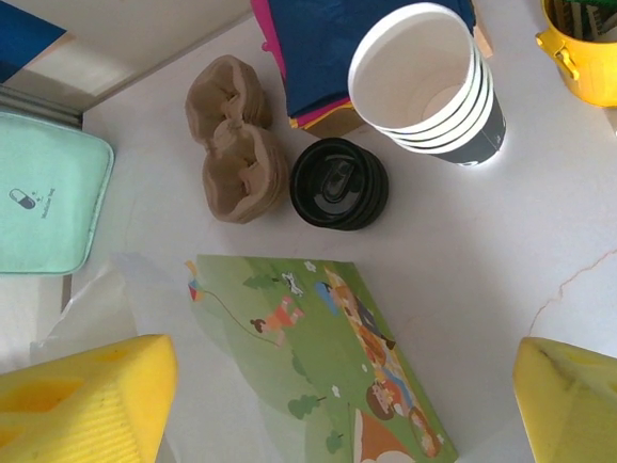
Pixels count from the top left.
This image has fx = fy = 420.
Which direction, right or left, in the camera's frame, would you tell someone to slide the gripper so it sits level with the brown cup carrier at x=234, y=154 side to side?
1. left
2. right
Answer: 1.
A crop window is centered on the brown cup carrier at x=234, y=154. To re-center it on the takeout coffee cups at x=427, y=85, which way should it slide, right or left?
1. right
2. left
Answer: 1.
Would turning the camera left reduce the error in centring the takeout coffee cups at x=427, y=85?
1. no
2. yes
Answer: 1.
